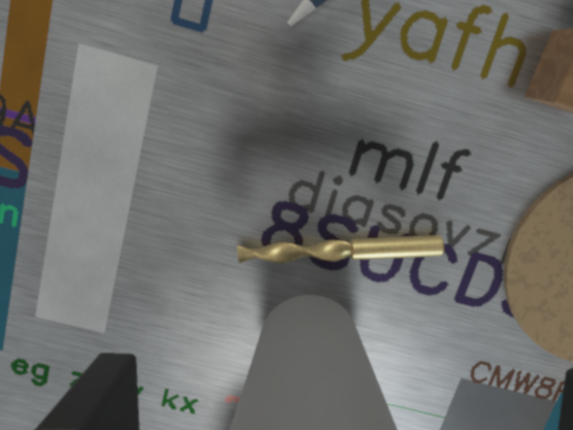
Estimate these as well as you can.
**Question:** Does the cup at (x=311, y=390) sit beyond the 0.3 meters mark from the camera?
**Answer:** No

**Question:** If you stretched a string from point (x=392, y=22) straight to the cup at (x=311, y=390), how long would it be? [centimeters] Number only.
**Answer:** 14.3

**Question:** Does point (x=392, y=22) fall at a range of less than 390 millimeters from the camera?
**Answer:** Yes

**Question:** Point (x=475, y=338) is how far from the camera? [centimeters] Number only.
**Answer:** 25.3

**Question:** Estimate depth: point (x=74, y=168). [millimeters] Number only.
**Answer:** 233

